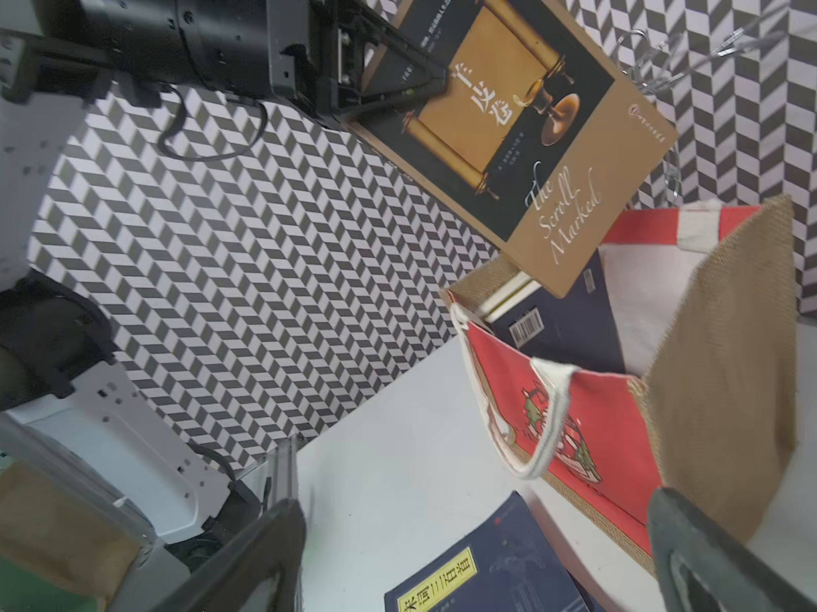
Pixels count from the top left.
Q: distance from fingertips to the navy book at pixel (501, 570)?
A: 31.2 cm
